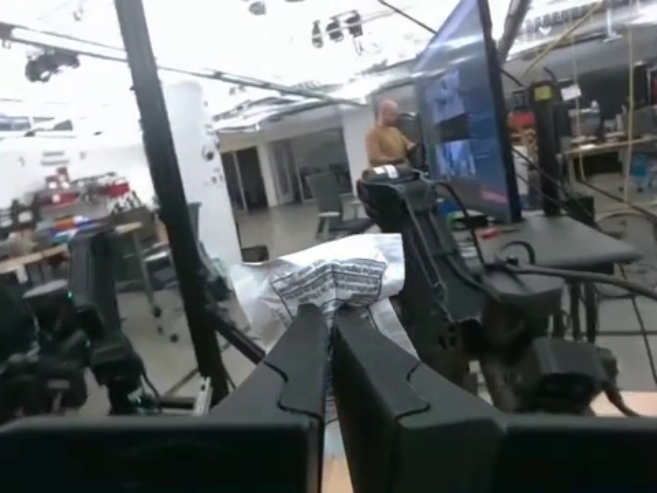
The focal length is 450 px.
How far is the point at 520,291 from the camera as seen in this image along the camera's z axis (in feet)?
1.30

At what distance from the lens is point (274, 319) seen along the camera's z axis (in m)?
0.11

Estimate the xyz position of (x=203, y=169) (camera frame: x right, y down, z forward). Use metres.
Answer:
(-1.243, -0.766, 4.308)

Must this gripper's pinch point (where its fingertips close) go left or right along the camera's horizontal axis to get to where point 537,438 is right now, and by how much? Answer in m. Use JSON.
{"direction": "right", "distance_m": 0.017}

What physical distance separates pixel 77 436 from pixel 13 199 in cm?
524.0

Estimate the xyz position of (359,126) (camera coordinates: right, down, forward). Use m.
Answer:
(0.342, -1.379, 5.188)

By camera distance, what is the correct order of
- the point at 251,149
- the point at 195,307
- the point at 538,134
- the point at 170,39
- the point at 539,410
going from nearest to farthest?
the point at 539,410 → the point at 195,307 → the point at 538,134 → the point at 170,39 → the point at 251,149

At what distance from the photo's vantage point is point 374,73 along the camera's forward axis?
4945 millimetres

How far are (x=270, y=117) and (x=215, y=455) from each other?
545.7cm

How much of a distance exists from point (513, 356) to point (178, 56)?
4447 millimetres

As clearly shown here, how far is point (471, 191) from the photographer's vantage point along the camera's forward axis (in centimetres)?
97.9

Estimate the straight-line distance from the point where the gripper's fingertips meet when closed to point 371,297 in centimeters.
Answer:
1.3

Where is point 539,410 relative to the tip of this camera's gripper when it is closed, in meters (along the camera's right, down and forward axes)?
(0.168, 0.111, 0.260)

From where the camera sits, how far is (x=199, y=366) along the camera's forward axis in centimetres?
74.5

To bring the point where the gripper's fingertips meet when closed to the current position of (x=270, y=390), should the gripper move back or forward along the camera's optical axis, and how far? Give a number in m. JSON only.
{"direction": "back", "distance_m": 0.045}

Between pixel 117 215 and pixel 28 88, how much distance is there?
1581mm

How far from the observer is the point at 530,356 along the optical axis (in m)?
0.37

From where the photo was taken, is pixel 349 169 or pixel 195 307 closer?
pixel 195 307

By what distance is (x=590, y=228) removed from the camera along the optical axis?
4.154 ft

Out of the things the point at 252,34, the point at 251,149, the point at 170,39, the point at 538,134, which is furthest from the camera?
the point at 251,149

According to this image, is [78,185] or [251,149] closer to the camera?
[78,185]

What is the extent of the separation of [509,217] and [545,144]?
0.72 m

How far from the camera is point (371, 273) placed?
0.11 meters

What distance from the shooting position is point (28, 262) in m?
2.99

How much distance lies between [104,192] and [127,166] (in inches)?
16.26

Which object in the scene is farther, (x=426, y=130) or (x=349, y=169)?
(x=349, y=169)

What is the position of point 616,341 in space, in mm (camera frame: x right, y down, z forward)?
(1664, 553, 2742)
